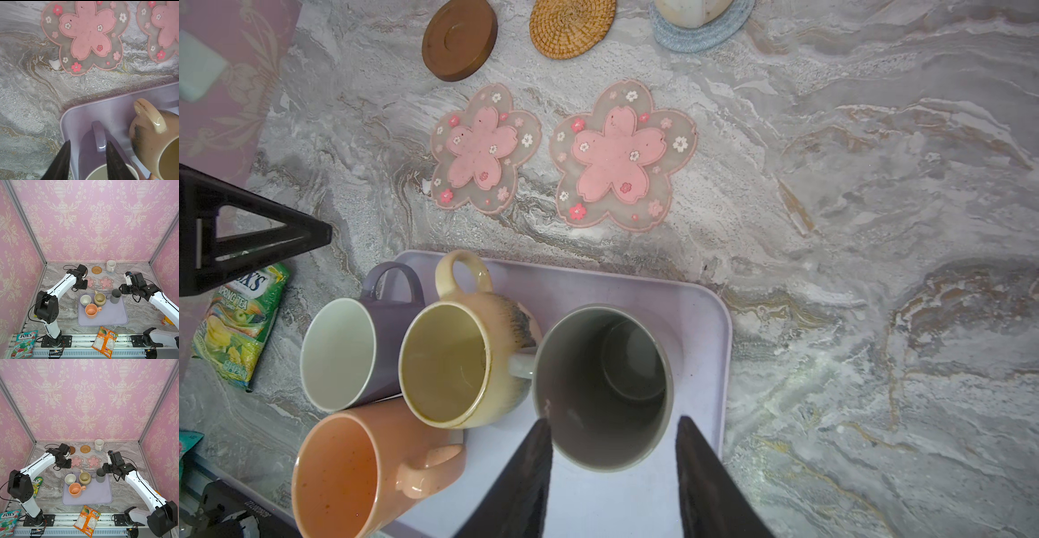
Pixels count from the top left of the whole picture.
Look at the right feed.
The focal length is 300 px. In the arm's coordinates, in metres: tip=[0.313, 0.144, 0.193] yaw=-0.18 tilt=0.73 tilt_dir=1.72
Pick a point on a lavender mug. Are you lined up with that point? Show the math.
Lavender mug: at (342, 354)
Going straight down, the gripper lands at: (665, 369)
Error right in the image ≈ -0.286 m
Error up in the image ≈ 0.014 m
Image right, in the arm's axes = (cos(yaw), sin(yaw)) = (cos(-0.18), sin(-0.18)) = (0.984, -0.179)
Image up, in the arm's axes = (-sin(yaw), cos(yaw)) = (0.179, 0.984)
Move = error right · image right + error up · image up = -0.286 · (0.984, -0.179) + 0.014 · (0.179, 0.984) = (-0.279, 0.065) m
New position = tip + move = (0.313, 0.144) + (-0.279, 0.065) = (0.034, 0.209) m
Distance to move = √((-0.279)² + 0.065²) = 0.286 m
Lined up (within 0.02 m)? 0.286 ≥ 0.02, so no
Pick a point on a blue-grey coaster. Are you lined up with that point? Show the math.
Blue-grey coaster: at (699, 37)
Going straight down, the gripper lands at: (665, 369)
Error right in the image ≈ 0.049 m
Error up in the image ≈ 0.295 m
Image right, in the arm's axes = (cos(yaw), sin(yaw)) = (cos(-0.18), sin(-0.18)) = (0.984, -0.179)
Image up, in the arm's axes = (-sin(yaw), cos(yaw)) = (0.179, 0.984)
Move = error right · image right + error up · image up = 0.049 · (0.984, -0.179) + 0.295 · (0.179, 0.984) = (0.101, 0.282) m
New position = tip + move = (0.313, 0.144) + (0.101, 0.282) = (0.414, 0.426) m
Distance to move = √(0.101² + 0.282²) = 0.300 m
Lined up (within 0.02 m)? 0.300 ≥ 0.02, so no
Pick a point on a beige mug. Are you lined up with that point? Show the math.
Beige mug: at (453, 364)
Going straight down, the gripper lands at: (665, 369)
Error right in the image ≈ -0.181 m
Error up in the image ≈ 0.005 m
Image right, in the arm's axes = (cos(yaw), sin(yaw)) = (cos(-0.18), sin(-0.18)) = (0.984, -0.179)
Image up, in the arm's axes = (-sin(yaw), cos(yaw)) = (0.179, 0.984)
Move = error right · image right + error up · image up = -0.181 · (0.984, -0.179) + 0.005 · (0.179, 0.984) = (-0.177, 0.037) m
New position = tip + move = (0.313, 0.144) + (-0.177, 0.037) = (0.136, 0.181) m
Distance to move = √((-0.177)² + 0.037²) = 0.181 m
Lined up (within 0.02 m)? 0.181 ≥ 0.02, so no
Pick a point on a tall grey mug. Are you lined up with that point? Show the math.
Tall grey mug: at (600, 386)
Going straight down, the gripper lands at: (665, 369)
Error right in the image ≈ -0.053 m
Error up in the image ≈ -0.012 m
Image right, in the arm's axes = (cos(yaw), sin(yaw)) = (cos(-0.18), sin(-0.18)) = (0.984, -0.179)
Image up, in the arm's axes = (-sin(yaw), cos(yaw)) = (0.179, 0.984)
Move = error right · image right + error up · image up = -0.053 · (0.984, -0.179) + (-0.012) · (0.179, 0.984) = (-0.054, -0.002) m
New position = tip + move = (0.313, 0.144) + (-0.054, -0.002) = (0.259, 0.142) m
Distance to move = √((-0.054)² + (-0.002)²) = 0.054 m
Lined up (within 0.02 m)? 0.054 ≥ 0.02, so no
